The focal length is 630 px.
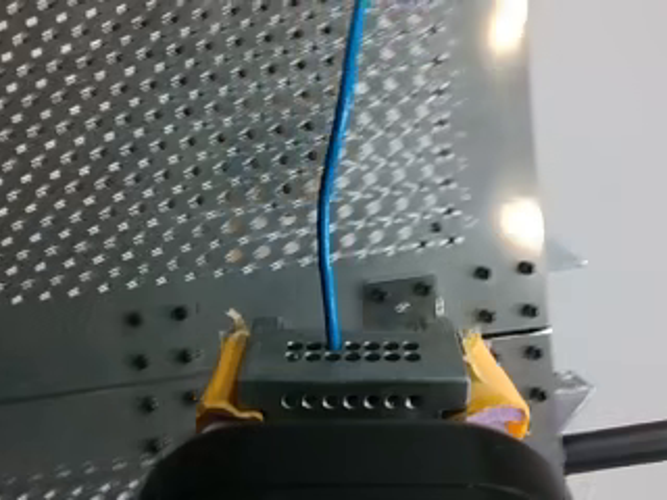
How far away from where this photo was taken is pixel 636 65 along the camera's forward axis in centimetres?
44.3

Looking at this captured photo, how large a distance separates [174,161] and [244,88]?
69 mm

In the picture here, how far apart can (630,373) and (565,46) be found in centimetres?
24.7

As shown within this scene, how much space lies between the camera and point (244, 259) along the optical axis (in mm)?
432

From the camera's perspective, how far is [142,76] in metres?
0.424

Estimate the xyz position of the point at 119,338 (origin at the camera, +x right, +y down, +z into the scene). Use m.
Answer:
(-0.148, 0.062, 0.436)

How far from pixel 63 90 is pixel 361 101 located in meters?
0.199

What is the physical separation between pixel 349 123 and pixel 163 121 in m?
0.124

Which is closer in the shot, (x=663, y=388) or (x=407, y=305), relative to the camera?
(x=407, y=305)

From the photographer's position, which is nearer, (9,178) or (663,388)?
(9,178)

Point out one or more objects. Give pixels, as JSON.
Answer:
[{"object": "blue cable", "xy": [326, 211]}, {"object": "dark grey connector", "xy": [355, 369]}]

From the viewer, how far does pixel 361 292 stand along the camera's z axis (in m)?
0.434

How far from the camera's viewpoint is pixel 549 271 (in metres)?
0.449

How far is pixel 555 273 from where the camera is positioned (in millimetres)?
459

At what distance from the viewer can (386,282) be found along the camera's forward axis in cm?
42.8

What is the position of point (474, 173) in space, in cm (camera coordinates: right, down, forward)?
(9.6, -5.2, 42.8)

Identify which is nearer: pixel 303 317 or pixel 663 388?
pixel 303 317

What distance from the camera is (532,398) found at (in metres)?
0.438
